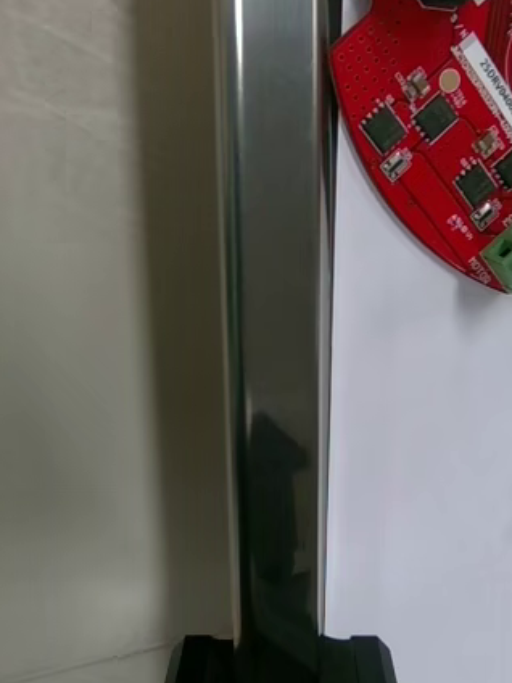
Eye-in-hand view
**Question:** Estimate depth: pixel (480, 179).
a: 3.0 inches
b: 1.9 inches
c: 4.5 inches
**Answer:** c

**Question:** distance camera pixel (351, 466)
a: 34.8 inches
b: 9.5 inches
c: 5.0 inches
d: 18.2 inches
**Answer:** c

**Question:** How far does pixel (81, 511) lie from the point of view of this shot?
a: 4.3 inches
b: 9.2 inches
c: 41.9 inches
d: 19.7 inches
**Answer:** a

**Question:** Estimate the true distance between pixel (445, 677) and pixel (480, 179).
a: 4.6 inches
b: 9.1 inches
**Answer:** a

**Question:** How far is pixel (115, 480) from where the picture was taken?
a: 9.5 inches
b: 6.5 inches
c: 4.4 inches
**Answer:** c

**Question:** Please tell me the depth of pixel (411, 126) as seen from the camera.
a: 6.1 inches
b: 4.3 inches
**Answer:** b

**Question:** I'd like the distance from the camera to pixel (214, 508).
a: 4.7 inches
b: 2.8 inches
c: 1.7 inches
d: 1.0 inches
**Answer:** a

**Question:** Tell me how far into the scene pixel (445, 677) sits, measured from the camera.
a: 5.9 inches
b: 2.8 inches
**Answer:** a

